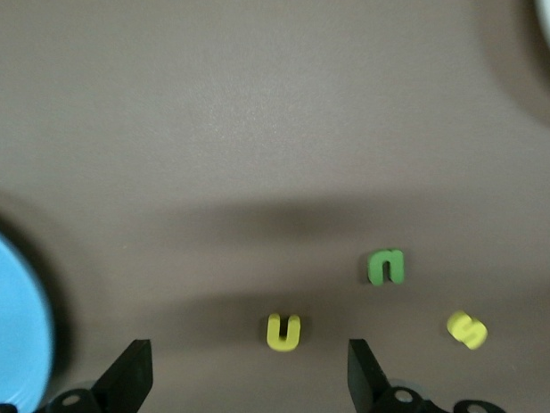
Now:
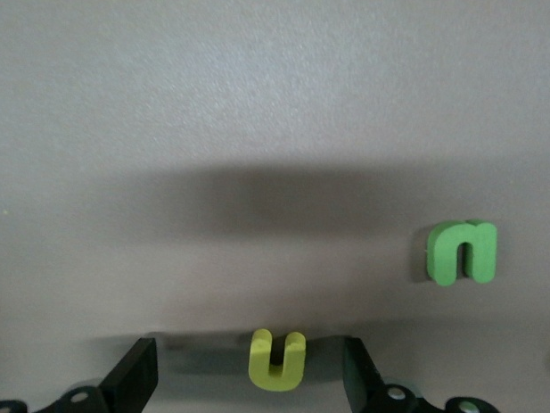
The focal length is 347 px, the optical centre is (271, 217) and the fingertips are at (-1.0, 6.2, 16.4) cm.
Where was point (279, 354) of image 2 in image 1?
[284, 328]
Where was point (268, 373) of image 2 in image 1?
[278, 340]
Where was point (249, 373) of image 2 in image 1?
[267, 340]
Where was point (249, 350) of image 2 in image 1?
[266, 327]
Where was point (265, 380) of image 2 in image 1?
[276, 344]
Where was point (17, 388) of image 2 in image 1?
[121, 344]
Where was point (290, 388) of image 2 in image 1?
[291, 349]
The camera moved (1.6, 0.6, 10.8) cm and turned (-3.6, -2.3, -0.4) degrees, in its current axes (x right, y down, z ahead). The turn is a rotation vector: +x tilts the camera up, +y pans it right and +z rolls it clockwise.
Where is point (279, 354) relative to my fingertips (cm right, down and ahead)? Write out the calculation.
Same point in image 1: (284, 328)
Lens distortion: small
With the camera's turn undone = (284, 328) rotated by (3.6, 2.3, 0.4) degrees = (297, 305)
Shift in y = 305 - 354 = -49 px
Pixels from centre = 305 - 217 = 88 px
Depth = (focal length × move down - pixels from centre × move ahead) / shift = (347 × 0.6 - 88 × 10.8) / (-49) = (208.2 - 950.4) / (-49) = -742.2 / (-49) = 15.1 cm
Right of the camera = (x - centre x) × depth / focal length = (279 - 271) × 15.1 / 347 = 0.3 cm
Down from the camera = (y - centre y) × depth / focal length = (354 - 217) × 15.1 / 347 = 6.0 cm
From the fingertips = (right, down, depth) - fingertips = (0.3, 6.0, 15.1) - (-1.0, 6.2, 16.4) = (1.3, -0.2, -1.3) cm
Would the fingertips close on that exact spot? yes
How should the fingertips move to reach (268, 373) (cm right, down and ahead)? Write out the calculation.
Same point in image 1: (278, 340)
Lens distortion: small
With the camera's turn undone = (278, 340) rotated by (3.6, 2.3, 0.4) degrees = (291, 316)
Shift in y = 316 - 373 = -57 px
Pixels from centre = 316 - 217 = 99 px
Depth = (focal length × move down - pixels from centre × move ahead) / shift = (347 × 0.6 - 99 × 10.8) / (-57) = (208.2 - 1069.2) / (-57) = -861 / (-57) = 15.1 cm
Right of the camera = (x - centre x) × depth / focal length = (268 - 271) × 15.1 / 347 = -0.1 cm
Down from the camera = (y - centre y) × depth / focal length = (373 - 217) × 15.1 / 347 = 6.8 cm
From the fingertips = (right, down, depth) - fingertips = (-0.1, 6.8, 15.1) - (-1.0, 6.2, 16.4) = (0.9, 0.6, -1.3) cm
Would the fingertips close on that exact spot? yes
